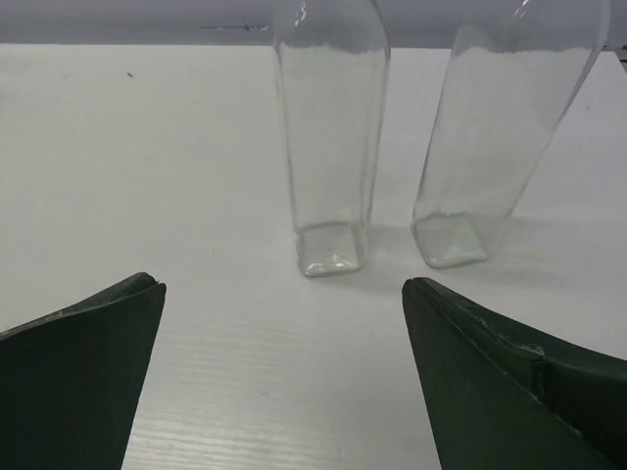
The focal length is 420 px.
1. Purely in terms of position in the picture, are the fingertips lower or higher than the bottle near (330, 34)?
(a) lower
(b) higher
a
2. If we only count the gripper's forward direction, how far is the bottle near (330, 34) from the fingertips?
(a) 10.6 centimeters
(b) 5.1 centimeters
a
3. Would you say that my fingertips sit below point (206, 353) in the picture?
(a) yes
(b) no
b
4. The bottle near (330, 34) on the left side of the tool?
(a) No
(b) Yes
a
